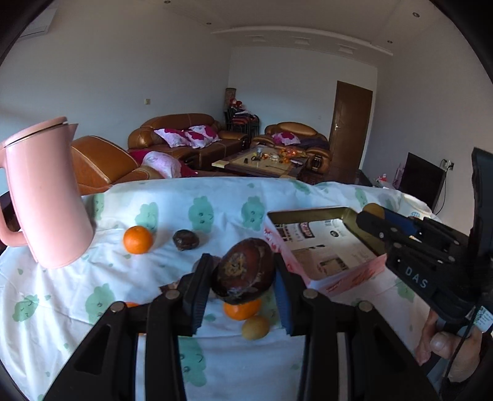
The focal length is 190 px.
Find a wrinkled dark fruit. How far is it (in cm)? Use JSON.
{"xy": [245, 271], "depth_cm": 9.8}
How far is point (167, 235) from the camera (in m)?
0.297
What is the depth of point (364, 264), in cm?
20.1
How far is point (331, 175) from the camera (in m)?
3.506
